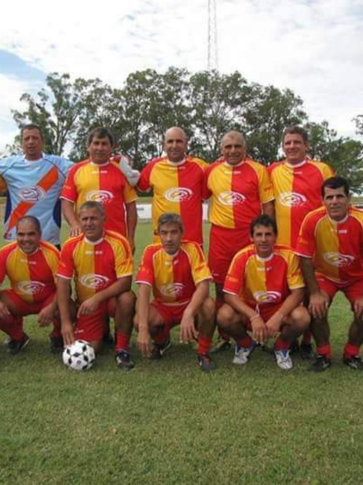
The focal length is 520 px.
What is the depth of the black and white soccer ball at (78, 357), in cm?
401.6
